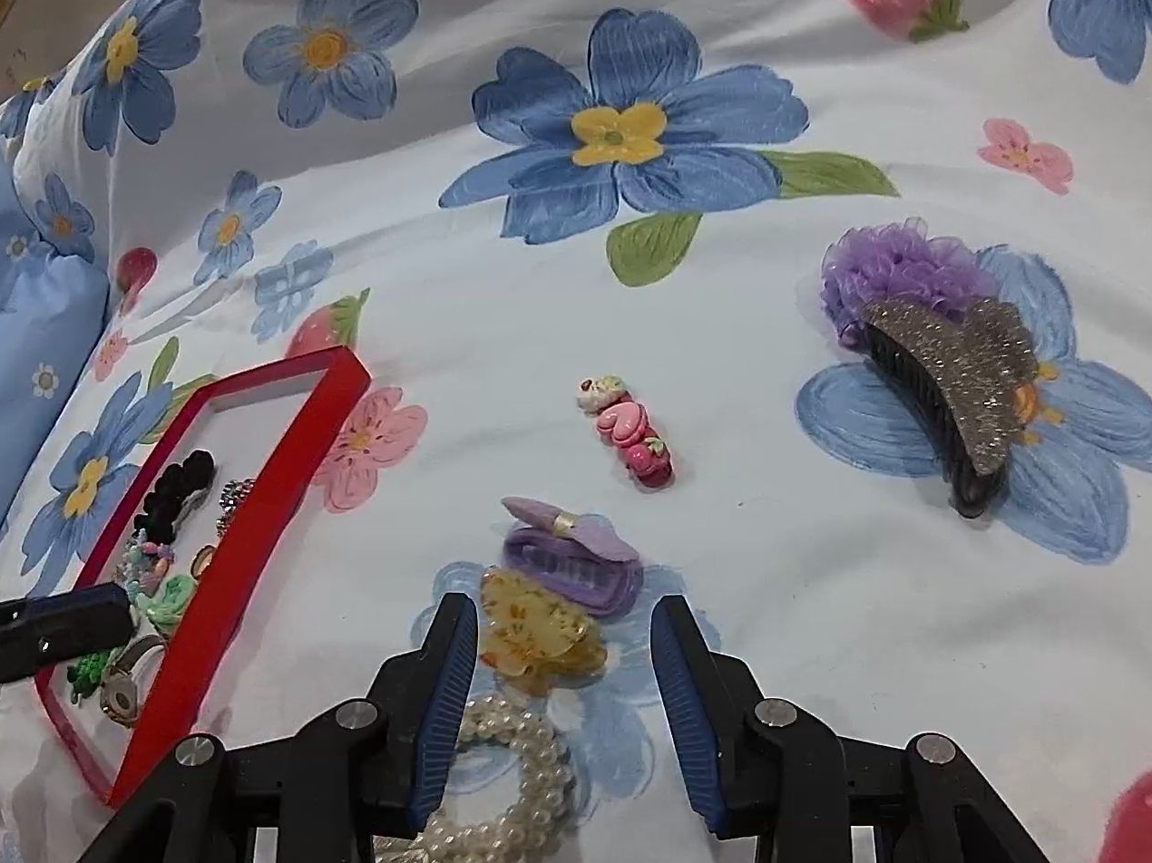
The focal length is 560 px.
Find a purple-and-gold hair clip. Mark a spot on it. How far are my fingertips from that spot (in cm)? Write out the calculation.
Where the fingertips would meet: pixel (561, 618), depth ≈ 12.9 cm
Purple-and-gold hair clip: pixel (573, 556), depth ≈ 18.0 cm
Ahead = object depth − fingertip depth = 18.0 − 12.9 = 5.1 cm
Right of the fingertips ≈ 0.4 cm
Down from the fingertips ≈ -0.7 cm
Total distance = √(ahead² + right² + down²) = √(5.1² + 0.4² + (-0.7)²) = 5.2 cm
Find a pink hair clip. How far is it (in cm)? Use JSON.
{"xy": [624, 421], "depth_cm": 21.3}
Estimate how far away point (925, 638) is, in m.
0.136
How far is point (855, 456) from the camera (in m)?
0.179
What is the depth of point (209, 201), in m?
0.510
